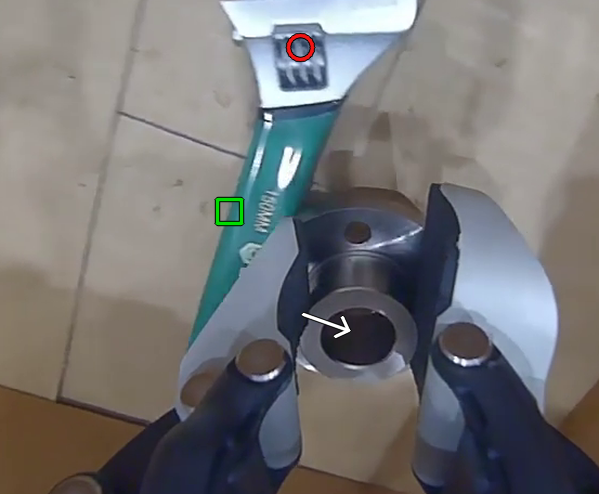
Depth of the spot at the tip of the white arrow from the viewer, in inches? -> In this image, the depth of the spot at the tip of the white arrow is roughly 5 in.
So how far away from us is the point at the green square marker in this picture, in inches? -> Measured from the camera, the point at the green square marker is 6 in away.
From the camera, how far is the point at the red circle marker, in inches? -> Relative to the camera, the point at the red circle marker sits at a depth of 5 in.
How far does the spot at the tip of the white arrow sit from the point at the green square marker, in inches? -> As the crow flies, the point at the green square marker to the spot at the tip of the white arrow is 2 in.
